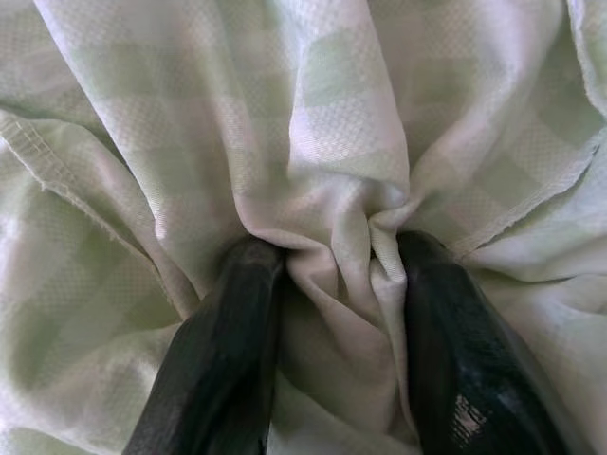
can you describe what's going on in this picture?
a pale fabric with a soft green check pattern fills the whole view, bunched up into folds. two dark gripper fingers reach in from the bottom, with some of the fabric gathered between them. stitched edges of the fabric show on the left and right.
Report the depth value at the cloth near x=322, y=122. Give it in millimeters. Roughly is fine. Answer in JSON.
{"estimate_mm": 68}
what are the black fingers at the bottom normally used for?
gripping and holding things
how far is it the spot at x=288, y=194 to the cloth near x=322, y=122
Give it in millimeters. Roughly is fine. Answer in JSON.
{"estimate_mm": 20}
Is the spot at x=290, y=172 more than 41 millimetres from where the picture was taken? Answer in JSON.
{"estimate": true}
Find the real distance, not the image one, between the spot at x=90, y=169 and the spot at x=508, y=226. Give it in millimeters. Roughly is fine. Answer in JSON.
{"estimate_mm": 92}
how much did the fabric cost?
i can't tell its price from a photo.
